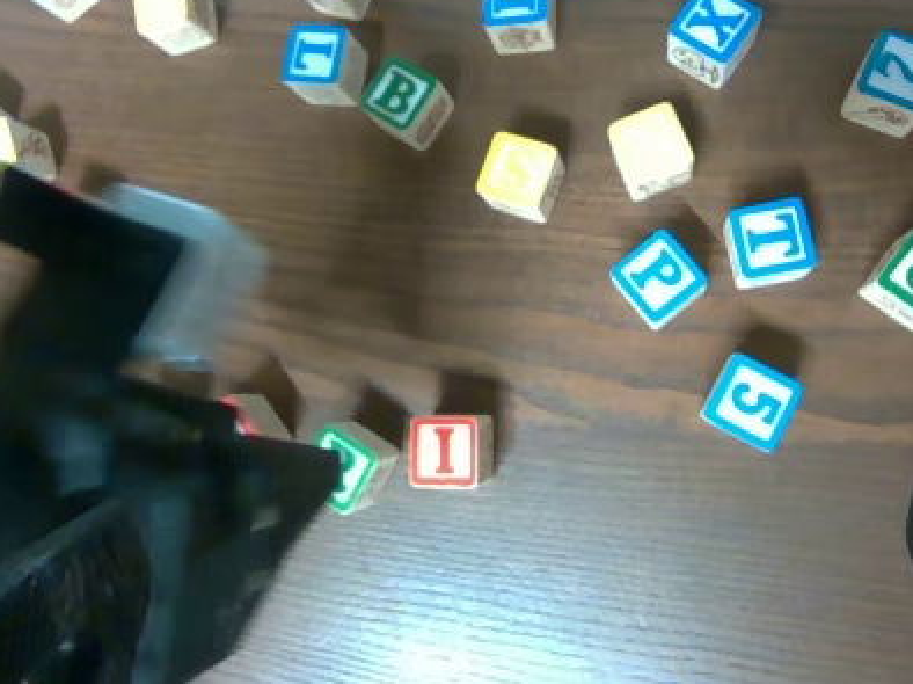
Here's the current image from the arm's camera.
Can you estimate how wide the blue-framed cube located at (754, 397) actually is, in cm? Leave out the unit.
3.1

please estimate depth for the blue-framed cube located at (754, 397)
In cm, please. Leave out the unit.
30.0

